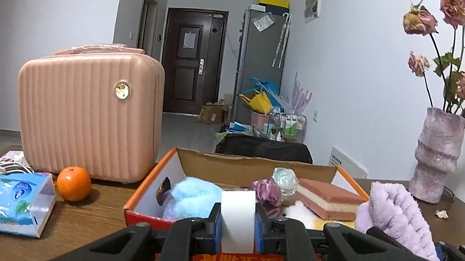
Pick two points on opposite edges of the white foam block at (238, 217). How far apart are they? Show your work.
Physical size ≈ 3.7 cm
Opposite edges: (238, 190), (238, 253)
Size in pixels = 253 - 190 = 63 px
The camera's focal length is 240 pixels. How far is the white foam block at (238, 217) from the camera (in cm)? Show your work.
Distance = focal length * physical size / size in pixels = 240 * 3.7 / 63 = 14.1 cm
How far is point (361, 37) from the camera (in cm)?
116.6
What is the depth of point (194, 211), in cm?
26.2
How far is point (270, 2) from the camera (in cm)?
268.3
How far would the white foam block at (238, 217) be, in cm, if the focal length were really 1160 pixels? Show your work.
Distance = focal length * physical size / size in pixels = 1160 * 3.7 / 63 = 68.1 cm
